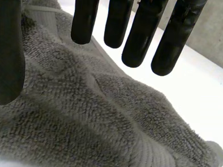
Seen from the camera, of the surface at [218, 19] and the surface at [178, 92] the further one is the surface at [218, 19].
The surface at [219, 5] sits 606 millimetres from the camera.
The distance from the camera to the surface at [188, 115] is 372 millimetres.
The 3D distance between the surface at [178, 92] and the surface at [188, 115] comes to 57 millimetres.
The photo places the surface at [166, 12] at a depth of 681 millimetres.
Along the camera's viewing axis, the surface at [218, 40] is 622 millimetres out.
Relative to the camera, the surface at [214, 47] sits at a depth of 631 millimetres.
